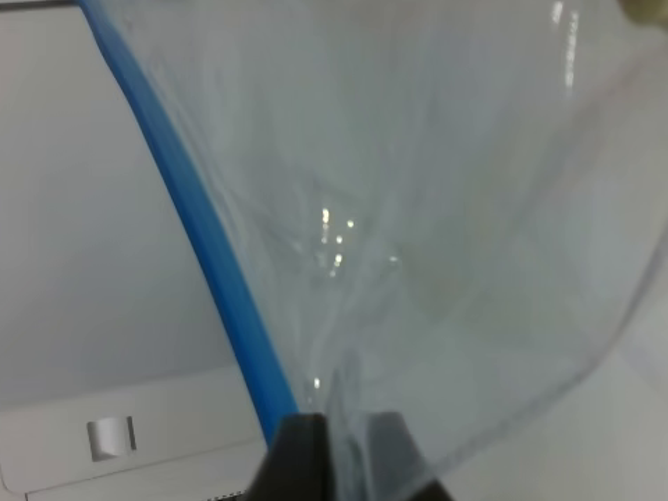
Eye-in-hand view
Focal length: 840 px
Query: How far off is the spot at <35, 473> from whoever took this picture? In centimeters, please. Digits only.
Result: 90.2
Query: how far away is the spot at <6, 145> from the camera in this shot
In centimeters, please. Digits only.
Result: 64.5
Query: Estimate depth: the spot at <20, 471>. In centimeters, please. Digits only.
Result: 89.5
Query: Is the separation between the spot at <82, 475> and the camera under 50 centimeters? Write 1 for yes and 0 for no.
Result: 0
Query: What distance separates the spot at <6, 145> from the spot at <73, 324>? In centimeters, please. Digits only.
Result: 16.4
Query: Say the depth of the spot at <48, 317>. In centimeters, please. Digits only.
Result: 70.7
